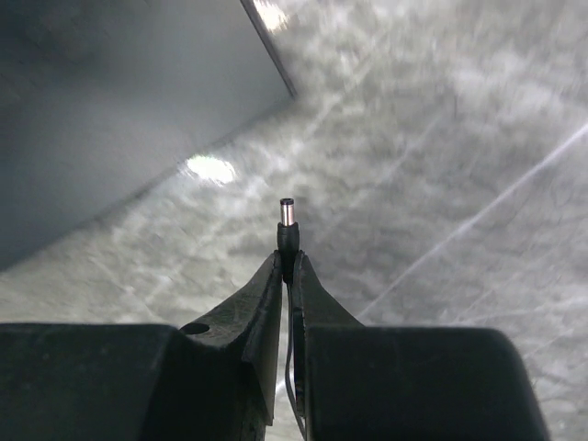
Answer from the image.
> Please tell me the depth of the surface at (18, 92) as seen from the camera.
11 centimeters.
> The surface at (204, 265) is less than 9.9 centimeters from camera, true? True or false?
False.
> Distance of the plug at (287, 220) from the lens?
14 centimeters.
